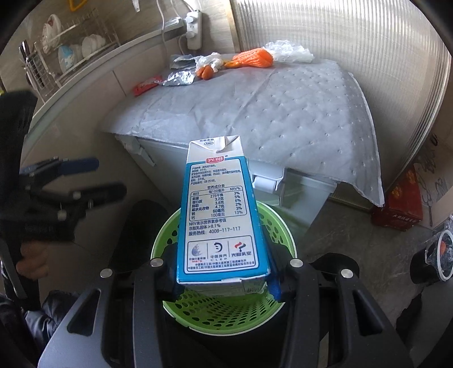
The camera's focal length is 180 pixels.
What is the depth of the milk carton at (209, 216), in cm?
9.1
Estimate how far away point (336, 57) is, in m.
0.341
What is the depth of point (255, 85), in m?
0.265
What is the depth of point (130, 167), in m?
0.504
